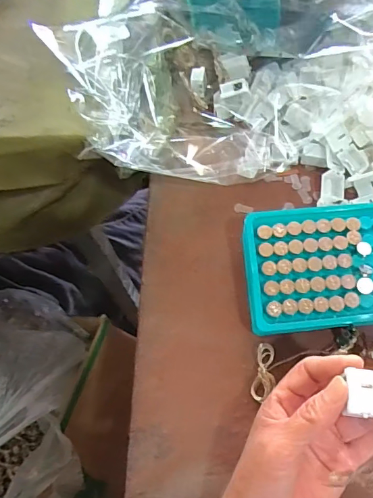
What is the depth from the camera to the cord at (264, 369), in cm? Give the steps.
Edge pixels: (270, 343), (259, 403)
Physical span parallel to the image plane ≈ 4.6 cm
Span in the image = √((270 - 259)² + (403 - 343)²) = 61 px
Focal length ≈ 440 px
Depth = focal length · physical span / span in the image = 440 · 4.6 / 61 = 33.2 cm
